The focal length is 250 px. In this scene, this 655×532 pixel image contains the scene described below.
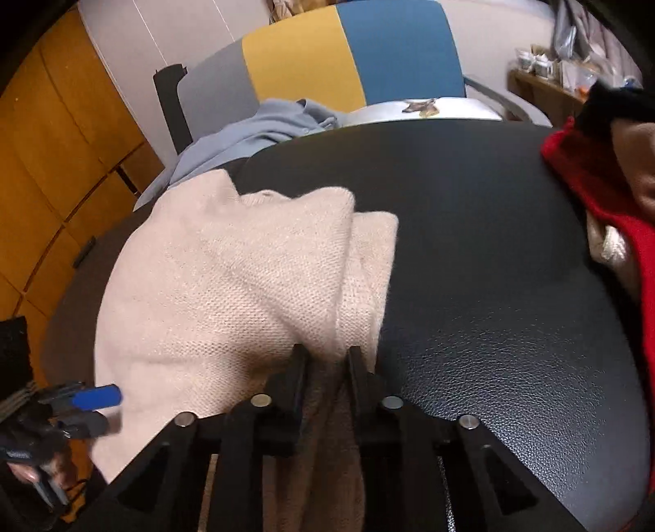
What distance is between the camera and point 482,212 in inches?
6.69

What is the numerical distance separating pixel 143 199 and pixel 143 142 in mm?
883

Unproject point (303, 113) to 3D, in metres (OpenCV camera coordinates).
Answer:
(-0.079, -0.575, 0.686)

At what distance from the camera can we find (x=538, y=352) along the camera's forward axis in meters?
0.100

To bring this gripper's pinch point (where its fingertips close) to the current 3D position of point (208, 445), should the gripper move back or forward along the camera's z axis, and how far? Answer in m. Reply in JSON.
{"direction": "back", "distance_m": 0.068}

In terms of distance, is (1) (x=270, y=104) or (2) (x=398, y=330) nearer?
(2) (x=398, y=330)

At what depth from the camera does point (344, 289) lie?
0.132 metres

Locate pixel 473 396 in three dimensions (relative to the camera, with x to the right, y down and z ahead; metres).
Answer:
(0.073, 0.054, 0.102)

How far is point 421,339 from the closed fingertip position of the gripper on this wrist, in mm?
51

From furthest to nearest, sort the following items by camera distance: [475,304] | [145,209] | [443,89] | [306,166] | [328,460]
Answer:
[443,89] > [145,209] > [306,166] > [475,304] > [328,460]

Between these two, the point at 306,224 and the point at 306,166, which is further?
the point at 306,166

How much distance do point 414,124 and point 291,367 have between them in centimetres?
37.6

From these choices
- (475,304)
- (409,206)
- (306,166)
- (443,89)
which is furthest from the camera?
(443,89)

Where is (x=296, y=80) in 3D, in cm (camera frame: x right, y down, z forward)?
(-11.2, -75.3, 68.1)

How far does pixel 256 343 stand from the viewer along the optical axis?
12.1 cm

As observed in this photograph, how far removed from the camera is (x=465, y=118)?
11.35 inches

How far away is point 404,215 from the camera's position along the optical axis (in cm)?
19.1

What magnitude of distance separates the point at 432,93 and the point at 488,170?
2.431ft

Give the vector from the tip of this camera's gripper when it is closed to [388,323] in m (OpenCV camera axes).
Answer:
(0.034, -0.016, 0.013)

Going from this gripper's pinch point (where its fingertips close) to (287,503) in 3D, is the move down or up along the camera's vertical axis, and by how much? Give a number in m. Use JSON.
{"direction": "down", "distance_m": 0.068}

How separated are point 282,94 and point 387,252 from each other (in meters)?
0.924

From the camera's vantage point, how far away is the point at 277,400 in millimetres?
77

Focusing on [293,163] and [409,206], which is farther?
[293,163]

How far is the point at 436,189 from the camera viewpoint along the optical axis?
0.200 m

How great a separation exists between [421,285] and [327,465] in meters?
0.116

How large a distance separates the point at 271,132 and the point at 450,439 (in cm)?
81.1

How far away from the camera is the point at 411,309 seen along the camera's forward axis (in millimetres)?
142
